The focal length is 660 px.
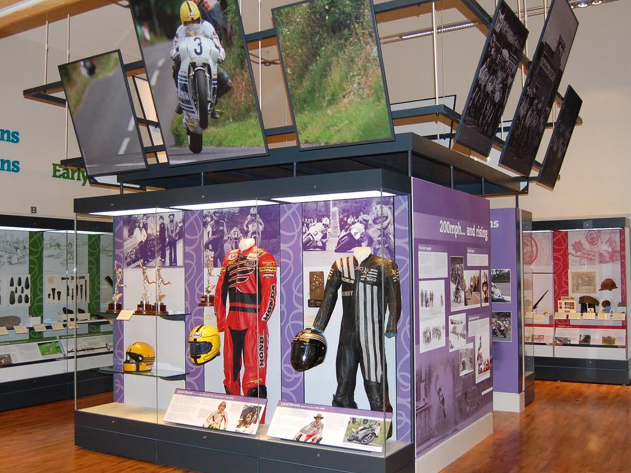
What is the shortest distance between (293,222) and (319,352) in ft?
3.95

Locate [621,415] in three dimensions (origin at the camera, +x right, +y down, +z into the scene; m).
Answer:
(3.73, 2.19, 8.09)

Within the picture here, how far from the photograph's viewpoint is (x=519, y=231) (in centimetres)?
866

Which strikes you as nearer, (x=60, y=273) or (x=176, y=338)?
(x=176, y=338)

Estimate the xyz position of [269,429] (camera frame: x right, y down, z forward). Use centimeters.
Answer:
(-39, 164, 563)

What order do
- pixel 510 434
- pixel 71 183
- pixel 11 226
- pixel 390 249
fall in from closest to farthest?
1. pixel 390 249
2. pixel 510 434
3. pixel 11 226
4. pixel 71 183

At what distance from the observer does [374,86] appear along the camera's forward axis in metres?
4.98

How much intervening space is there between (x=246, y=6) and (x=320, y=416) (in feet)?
28.6

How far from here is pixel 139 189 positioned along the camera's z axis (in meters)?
9.04

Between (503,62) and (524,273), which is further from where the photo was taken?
(524,273)

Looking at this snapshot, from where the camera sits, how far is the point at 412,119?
9.98 meters

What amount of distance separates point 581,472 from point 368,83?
388 centimetres

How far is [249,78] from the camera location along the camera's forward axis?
558 cm

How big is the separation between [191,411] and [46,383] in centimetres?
401

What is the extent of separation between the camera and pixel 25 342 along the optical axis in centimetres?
909

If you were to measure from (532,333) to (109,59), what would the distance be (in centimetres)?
712

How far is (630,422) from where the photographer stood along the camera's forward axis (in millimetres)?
7731

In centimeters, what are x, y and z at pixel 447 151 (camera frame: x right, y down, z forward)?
(124, -80, 621)

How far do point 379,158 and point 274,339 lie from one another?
199 centimetres

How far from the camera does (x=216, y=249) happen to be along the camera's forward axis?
21.1ft

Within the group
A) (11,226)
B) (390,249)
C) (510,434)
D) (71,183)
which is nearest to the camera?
(390,249)

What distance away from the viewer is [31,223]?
355 inches

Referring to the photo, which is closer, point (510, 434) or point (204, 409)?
point (204, 409)
